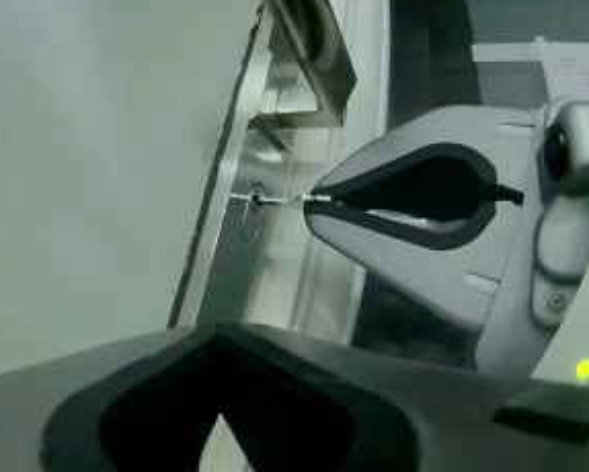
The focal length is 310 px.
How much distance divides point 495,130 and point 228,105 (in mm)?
143

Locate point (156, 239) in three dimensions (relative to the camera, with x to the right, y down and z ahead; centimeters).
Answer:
(-6.7, 0.3, 14.2)

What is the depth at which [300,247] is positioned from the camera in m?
0.242

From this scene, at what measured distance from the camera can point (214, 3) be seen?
0.476ft

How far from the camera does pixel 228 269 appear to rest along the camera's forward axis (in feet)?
0.606

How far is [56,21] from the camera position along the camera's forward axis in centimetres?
7.2

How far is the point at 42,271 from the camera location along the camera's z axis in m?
0.091

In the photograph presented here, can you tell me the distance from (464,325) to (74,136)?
0.544 ft

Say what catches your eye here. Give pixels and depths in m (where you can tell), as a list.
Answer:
- key (296,200)
- handle (292,19): 0.115 m

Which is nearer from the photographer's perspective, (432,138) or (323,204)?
(432,138)

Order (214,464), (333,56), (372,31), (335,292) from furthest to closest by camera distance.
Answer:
(372,31), (335,292), (214,464), (333,56)

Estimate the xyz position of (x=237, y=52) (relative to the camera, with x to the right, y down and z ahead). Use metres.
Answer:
(-0.033, -0.118, 0.174)

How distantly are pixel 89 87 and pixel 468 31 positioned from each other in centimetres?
85.2

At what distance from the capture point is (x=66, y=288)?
10.2 cm

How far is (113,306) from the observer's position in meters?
0.125

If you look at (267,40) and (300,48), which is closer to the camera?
(300,48)

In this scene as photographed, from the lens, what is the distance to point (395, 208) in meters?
0.170

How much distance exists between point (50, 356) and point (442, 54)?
84.3 centimetres
